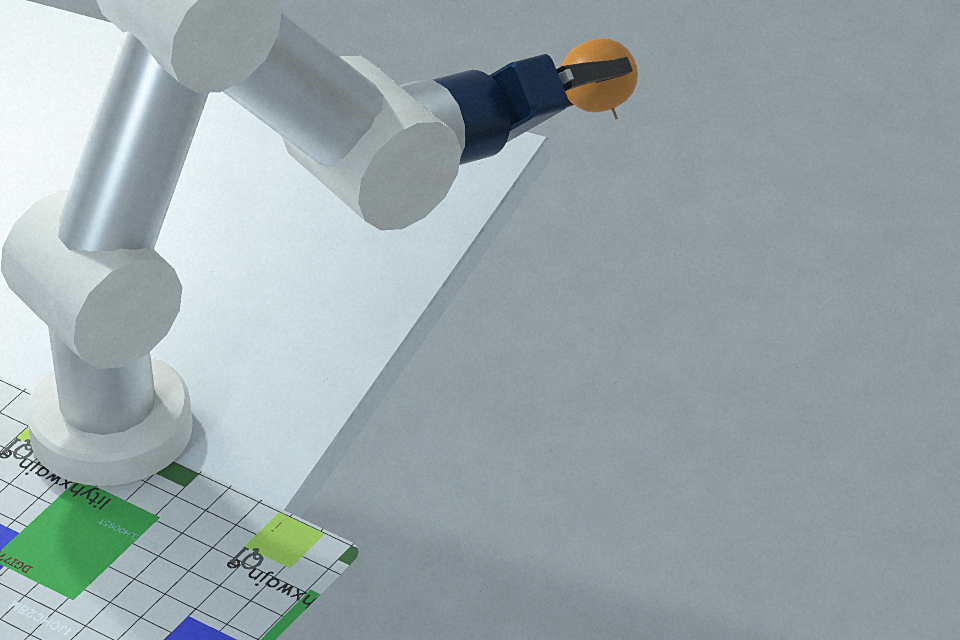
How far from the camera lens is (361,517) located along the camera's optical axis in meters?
4.79

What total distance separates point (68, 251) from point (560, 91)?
0.45 meters

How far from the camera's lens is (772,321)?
5.00 m

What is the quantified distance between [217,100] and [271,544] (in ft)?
1.89

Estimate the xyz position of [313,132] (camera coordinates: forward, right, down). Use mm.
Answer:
(3592, -133, -150)

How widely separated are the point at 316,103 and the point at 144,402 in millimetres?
295

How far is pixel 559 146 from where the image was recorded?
5.25m

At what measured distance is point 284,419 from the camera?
372.1cm

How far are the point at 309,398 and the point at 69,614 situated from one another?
306 millimetres

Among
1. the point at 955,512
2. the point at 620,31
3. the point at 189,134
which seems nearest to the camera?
the point at 189,134

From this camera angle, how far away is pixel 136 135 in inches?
138.19

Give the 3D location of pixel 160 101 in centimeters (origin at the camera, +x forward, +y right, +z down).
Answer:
(349.7, -24.9, -17.0)

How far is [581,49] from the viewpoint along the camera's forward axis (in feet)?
12.59

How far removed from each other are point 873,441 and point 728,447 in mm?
157

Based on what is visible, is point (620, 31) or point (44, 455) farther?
point (620, 31)

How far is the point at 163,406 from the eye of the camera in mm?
3687

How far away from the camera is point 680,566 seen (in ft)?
15.48

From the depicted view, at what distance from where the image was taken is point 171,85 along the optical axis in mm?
3492

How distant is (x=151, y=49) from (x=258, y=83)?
0.340ft

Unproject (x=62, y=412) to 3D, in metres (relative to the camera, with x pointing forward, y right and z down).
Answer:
(3.682, -0.343, 0.076)

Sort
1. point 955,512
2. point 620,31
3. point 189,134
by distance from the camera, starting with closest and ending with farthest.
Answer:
1. point 189,134
2. point 955,512
3. point 620,31

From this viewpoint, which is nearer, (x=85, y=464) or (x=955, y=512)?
(x=85, y=464)
